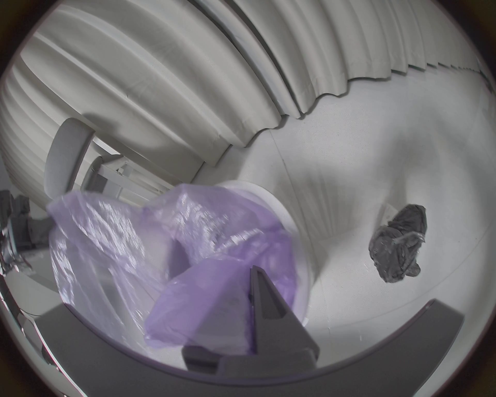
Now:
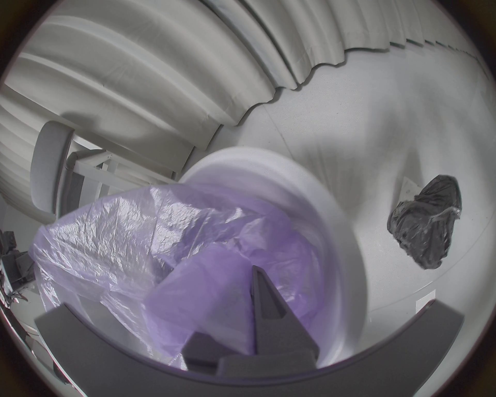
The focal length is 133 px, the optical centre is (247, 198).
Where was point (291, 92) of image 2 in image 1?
[295, 120]
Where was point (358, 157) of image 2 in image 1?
[349, 184]
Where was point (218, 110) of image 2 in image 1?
[229, 132]
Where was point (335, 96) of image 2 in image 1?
[334, 126]
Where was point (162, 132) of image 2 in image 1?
[176, 146]
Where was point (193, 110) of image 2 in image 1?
[207, 129]
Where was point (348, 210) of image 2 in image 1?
[335, 231]
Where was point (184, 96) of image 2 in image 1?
[199, 116]
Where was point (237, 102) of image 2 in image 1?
[247, 127]
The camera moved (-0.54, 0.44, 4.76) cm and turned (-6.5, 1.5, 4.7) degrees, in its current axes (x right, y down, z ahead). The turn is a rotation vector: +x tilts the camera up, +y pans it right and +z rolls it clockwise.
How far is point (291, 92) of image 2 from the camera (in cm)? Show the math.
Same point in image 1: (295, 120)
Lens distortion: too large to triangulate
Depth ≈ 42.2 cm
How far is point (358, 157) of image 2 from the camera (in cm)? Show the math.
Same point in image 1: (349, 184)
Lens distortion: too large to triangulate
Depth ≈ 24.3 cm
